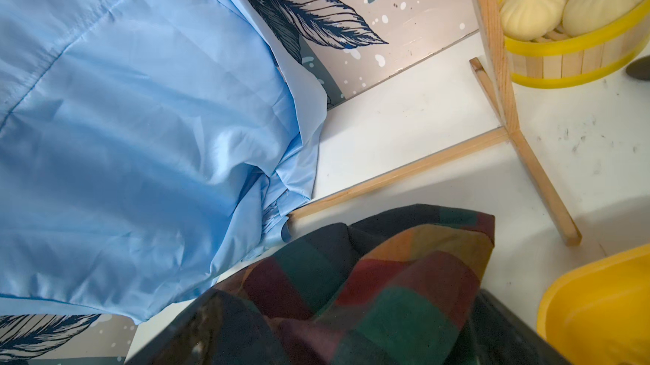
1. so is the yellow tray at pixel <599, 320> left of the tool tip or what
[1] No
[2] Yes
1
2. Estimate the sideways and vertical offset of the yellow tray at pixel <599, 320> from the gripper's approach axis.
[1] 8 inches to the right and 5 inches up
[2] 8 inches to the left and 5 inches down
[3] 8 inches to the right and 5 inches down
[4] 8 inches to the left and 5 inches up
3
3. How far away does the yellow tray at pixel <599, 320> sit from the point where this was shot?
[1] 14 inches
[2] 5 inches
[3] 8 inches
3
